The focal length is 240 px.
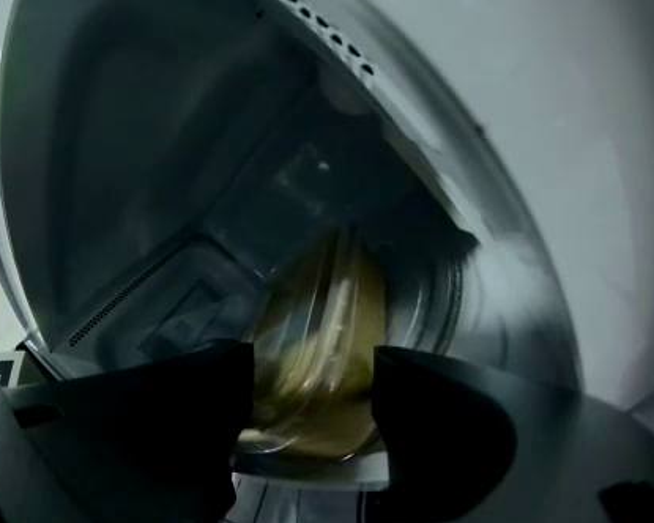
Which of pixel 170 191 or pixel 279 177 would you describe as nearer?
pixel 170 191

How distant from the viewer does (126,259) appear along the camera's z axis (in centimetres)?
20.4

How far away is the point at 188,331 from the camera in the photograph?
271 millimetres

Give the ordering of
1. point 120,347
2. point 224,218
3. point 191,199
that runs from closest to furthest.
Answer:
point 120,347
point 191,199
point 224,218

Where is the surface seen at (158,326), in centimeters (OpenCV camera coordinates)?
(-19.6, 8.2, 24.0)

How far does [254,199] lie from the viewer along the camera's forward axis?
299 millimetres

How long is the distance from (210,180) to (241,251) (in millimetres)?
133

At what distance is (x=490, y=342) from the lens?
0.307 feet

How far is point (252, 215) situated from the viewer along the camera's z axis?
0.314 metres

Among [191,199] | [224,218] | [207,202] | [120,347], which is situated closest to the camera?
[120,347]

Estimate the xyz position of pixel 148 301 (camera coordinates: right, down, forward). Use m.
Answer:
(-0.207, 0.052, 0.237)

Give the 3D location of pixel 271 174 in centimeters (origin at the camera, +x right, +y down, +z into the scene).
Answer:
(-6.8, -10.8, 27.5)

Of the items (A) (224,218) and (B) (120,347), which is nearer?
(B) (120,347)

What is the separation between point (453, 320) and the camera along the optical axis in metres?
0.114

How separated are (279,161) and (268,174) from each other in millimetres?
23

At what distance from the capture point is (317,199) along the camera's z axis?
0.282 m

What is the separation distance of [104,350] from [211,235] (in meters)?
0.215

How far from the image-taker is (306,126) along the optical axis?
0.235 metres

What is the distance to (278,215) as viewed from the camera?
0.306 meters

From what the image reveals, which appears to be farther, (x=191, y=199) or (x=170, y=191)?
(x=191, y=199)

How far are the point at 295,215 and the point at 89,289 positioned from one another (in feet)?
0.802

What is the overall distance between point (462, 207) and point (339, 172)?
0.658 feet

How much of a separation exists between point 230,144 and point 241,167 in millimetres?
56
